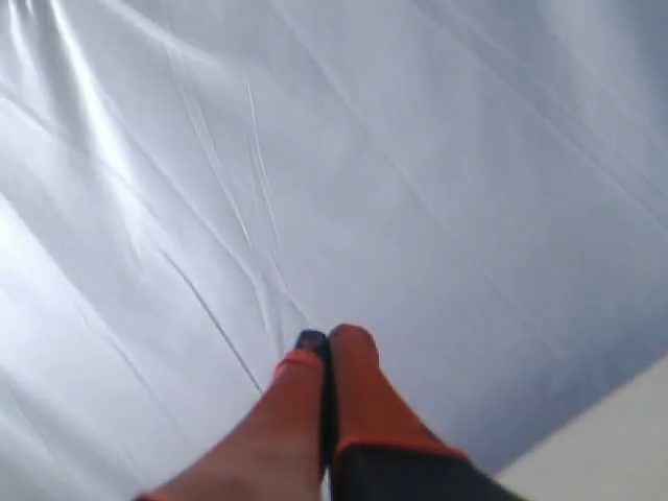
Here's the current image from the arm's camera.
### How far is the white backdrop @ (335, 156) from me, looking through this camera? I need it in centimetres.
75.5

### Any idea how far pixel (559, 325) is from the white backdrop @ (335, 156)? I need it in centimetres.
39.8

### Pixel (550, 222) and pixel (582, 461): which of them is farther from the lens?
pixel (550, 222)

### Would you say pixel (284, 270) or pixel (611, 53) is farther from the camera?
pixel (284, 270)

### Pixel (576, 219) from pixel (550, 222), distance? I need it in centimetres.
3.3

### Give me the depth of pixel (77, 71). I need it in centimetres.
79.3

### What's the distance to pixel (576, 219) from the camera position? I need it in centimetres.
70.3

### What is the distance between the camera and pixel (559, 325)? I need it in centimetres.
72.8

